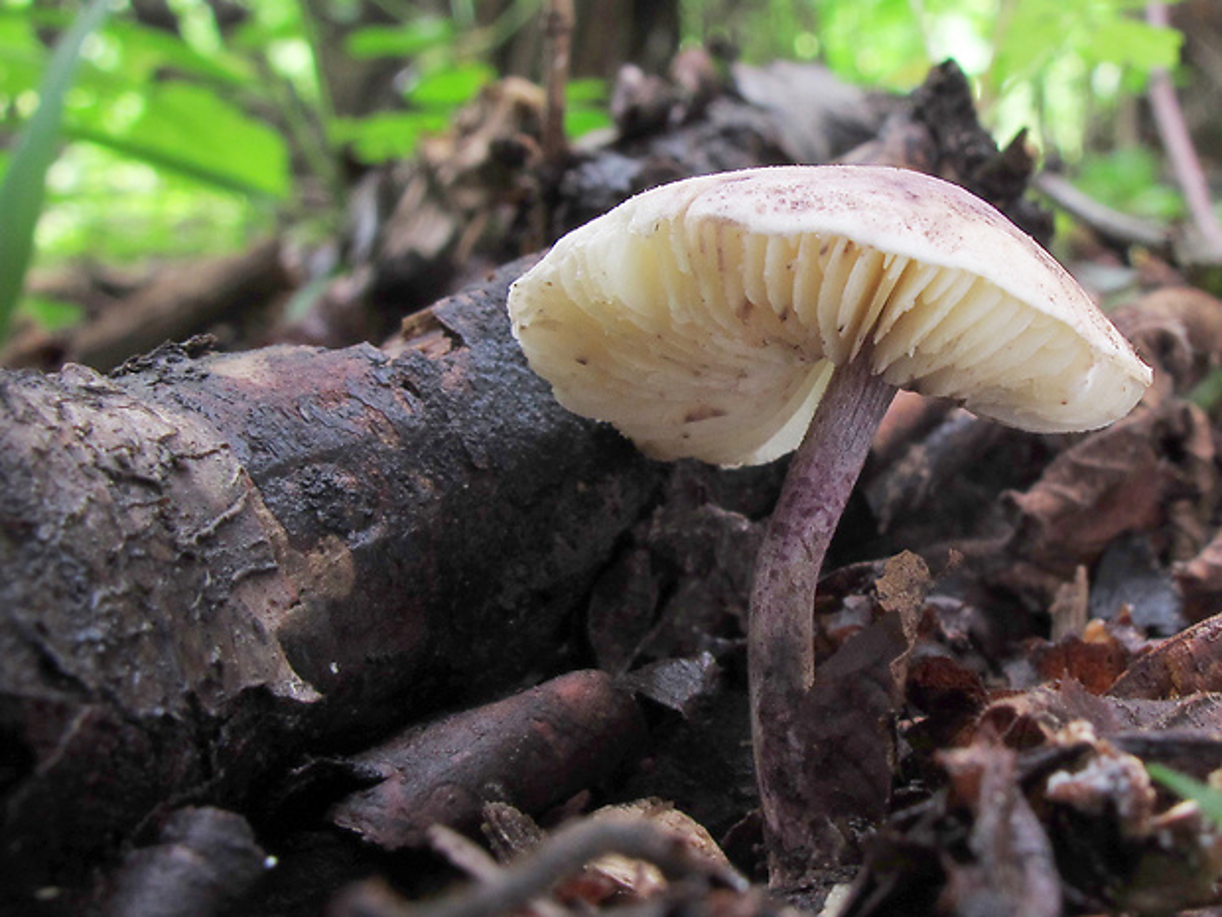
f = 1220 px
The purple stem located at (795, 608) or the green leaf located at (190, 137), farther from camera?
the green leaf

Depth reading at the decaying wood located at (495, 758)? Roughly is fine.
9 centimetres

